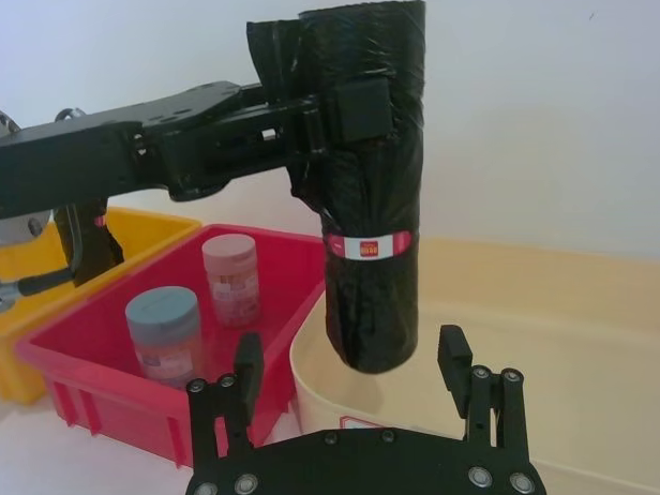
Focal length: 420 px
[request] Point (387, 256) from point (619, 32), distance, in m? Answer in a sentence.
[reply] In the real scene, point (387, 256) and point (619, 32) are separated by 0.354 meters, point to point.
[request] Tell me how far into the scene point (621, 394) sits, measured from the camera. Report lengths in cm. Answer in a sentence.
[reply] The estimated depth of point (621, 394) from the camera is 33.6 centimeters.
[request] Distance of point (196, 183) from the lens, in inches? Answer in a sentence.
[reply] Looking through the camera, point (196, 183) is about 5.5 inches away.
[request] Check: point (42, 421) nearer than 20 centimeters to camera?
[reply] No
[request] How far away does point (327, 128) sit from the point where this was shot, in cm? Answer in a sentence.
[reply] Looking through the camera, point (327, 128) is about 14.2 centimeters away.
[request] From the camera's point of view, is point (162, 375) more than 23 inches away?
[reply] No
